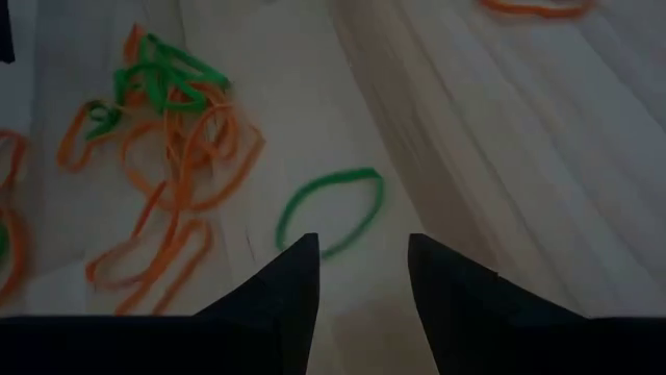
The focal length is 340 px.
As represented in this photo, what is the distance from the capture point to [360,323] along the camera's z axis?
0.564 feet

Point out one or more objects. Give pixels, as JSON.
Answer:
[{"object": "lone green band", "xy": [332, 211]}]

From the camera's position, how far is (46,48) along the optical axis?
0.979ft

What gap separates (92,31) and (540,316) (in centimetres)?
38.3

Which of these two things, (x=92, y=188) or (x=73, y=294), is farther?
(x=92, y=188)

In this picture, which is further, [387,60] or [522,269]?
[387,60]

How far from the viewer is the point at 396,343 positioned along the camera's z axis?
166mm

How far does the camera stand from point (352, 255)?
0.608 feet

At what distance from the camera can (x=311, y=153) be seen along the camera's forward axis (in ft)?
0.701

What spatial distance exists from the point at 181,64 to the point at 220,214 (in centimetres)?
13.2

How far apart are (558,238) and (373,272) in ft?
0.315

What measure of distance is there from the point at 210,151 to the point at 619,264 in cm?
23.8

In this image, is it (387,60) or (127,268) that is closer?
(127,268)

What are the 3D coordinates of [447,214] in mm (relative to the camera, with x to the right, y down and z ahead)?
(61, 14, 185)

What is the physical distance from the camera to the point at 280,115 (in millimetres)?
229

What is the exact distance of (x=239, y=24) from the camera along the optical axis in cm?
26.9

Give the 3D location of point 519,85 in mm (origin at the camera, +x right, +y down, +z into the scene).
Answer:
(113, -64, 207)

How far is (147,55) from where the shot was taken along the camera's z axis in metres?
0.264
